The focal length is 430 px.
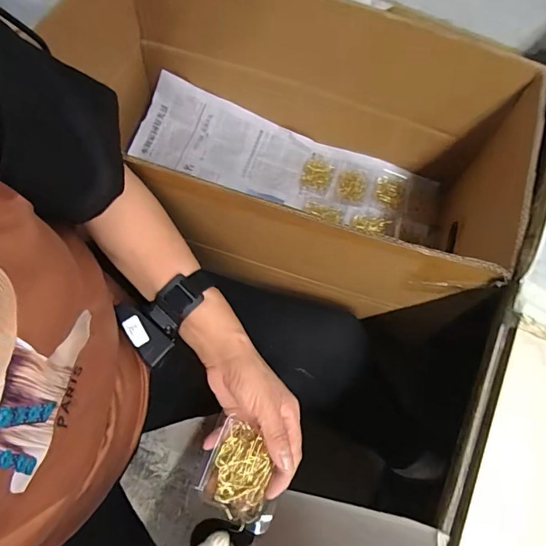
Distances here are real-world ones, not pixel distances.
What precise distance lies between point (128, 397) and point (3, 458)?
0.585ft

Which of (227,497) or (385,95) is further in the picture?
(385,95)

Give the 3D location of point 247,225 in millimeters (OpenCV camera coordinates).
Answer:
(-28, -53, 469)

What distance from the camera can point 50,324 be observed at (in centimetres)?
27.8

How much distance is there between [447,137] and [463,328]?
1.023 feet

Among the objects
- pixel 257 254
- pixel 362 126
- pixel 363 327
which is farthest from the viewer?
pixel 362 126

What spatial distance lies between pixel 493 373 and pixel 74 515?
1.315 ft

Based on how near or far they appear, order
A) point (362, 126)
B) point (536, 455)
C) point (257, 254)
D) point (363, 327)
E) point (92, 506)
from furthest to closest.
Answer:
1. point (362, 126)
2. point (363, 327)
3. point (257, 254)
4. point (92, 506)
5. point (536, 455)

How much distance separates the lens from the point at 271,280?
592 mm

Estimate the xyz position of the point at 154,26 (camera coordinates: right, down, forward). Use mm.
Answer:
(-188, -392, 669)

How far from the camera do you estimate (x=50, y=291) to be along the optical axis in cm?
27.2

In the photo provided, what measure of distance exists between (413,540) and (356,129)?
1.983ft

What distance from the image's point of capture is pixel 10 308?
246 millimetres

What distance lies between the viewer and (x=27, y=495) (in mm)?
283

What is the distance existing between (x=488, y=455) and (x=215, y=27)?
0.65 m

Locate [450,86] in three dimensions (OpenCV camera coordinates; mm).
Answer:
(246, -258, 591)

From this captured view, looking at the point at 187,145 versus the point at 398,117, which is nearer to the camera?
the point at 398,117

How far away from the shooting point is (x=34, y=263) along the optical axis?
25.9 cm

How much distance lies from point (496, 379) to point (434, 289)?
0.13 metres

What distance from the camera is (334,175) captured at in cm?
76.3

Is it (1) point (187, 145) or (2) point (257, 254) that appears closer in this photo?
(2) point (257, 254)

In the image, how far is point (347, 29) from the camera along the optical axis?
572mm

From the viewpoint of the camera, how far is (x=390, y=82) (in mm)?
626
